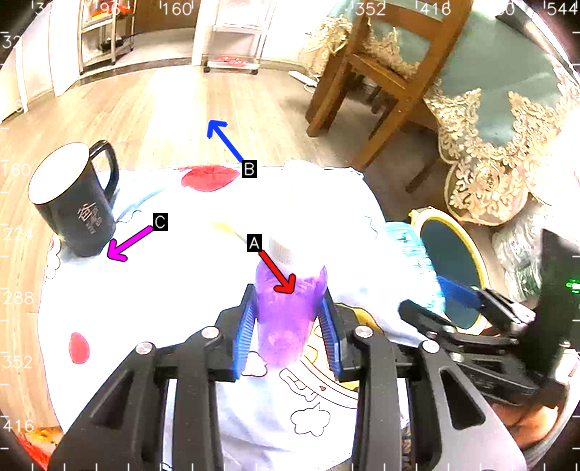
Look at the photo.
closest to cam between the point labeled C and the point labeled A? point labeled A
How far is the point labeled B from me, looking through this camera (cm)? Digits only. 74.6
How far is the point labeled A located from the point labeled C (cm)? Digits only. 22.9
